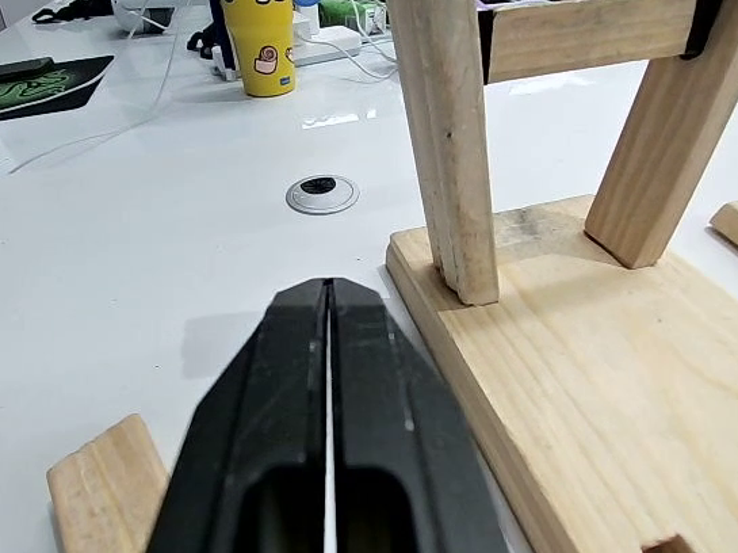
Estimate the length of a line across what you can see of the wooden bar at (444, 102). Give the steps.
Real size ≈ 2.9 cm
Opposite edges: (407, 109), (482, 95)
Apparent size = √((482 − 407)² + (109 − 95)²) = 76 px
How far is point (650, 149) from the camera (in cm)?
18.8
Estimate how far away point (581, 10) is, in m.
0.146
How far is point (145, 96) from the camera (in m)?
0.549
